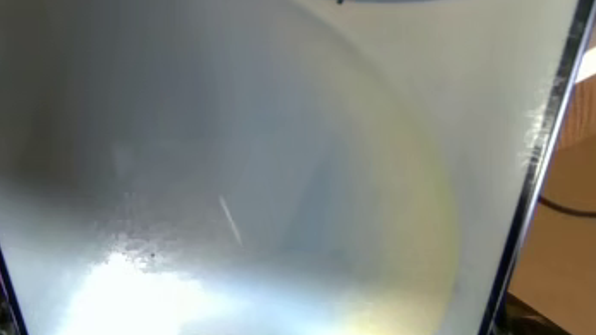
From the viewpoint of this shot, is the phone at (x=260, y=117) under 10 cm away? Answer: Yes.
